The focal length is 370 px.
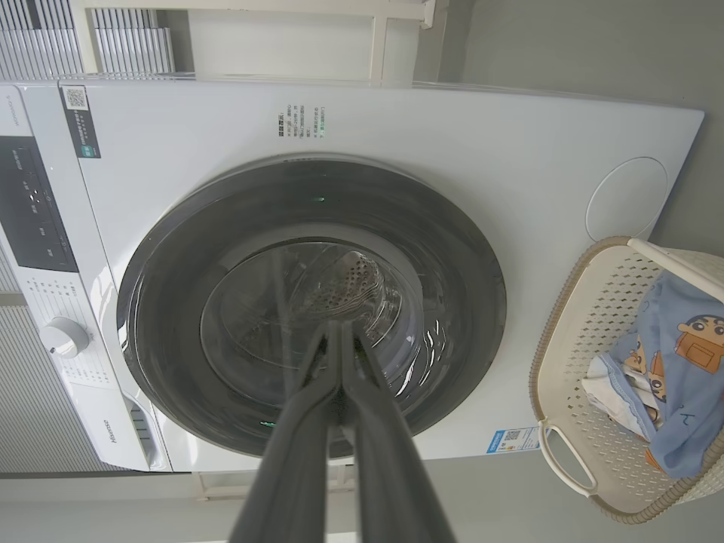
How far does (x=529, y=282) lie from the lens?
515 mm

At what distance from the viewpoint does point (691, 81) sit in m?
0.491

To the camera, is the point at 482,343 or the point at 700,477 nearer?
the point at 700,477

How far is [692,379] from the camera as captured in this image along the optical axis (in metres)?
0.359

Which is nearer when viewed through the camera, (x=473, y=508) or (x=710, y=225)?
(x=710, y=225)

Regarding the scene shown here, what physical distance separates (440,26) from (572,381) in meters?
1.007

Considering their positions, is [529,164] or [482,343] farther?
[482,343]

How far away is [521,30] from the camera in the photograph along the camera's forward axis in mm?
846

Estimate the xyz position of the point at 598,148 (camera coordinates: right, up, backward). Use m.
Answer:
(0.261, 0.136, -0.447)

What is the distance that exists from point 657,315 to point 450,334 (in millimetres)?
213

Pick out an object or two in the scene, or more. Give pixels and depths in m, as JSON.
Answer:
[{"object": "door", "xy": [459, 256], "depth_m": 0.426}]

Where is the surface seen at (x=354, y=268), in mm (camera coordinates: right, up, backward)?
(-13, 5, -506)

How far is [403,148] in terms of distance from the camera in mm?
408

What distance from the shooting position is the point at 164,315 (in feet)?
1.348

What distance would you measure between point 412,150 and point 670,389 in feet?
1.125

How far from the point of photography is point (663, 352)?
1.242 feet

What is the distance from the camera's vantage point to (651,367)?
391mm

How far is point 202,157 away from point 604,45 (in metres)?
0.638
